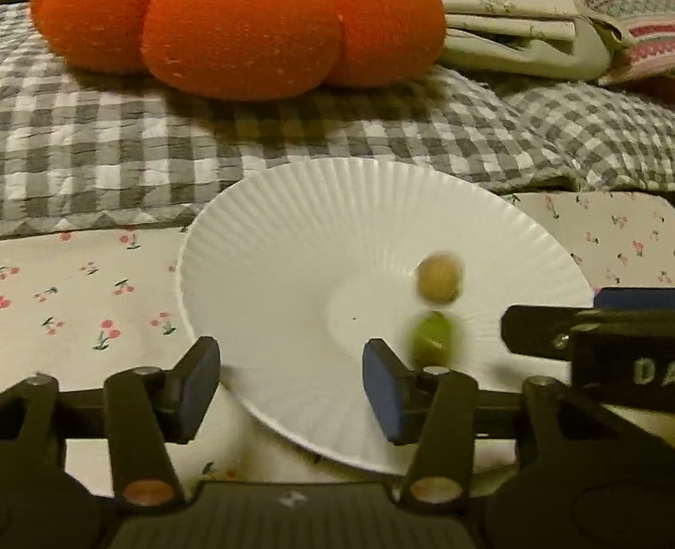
<question>In terms of distance from the camera, does the point at [147, 192] exceed the point at [217, 426]?</question>
<answer>yes</answer>
<question>How much distance separates the camera from the point at [594, 432], in metres? Reply in plain English.</question>
<answer>Relative to the camera, the point at [594, 432] sits at a depth of 0.080 meters.</answer>
<question>From this vantage point, how far off is the point at [474, 219], in metres? Reply in plain English.</question>
<answer>From the lens, the point at [474, 219] is about 0.289 meters away.</answer>
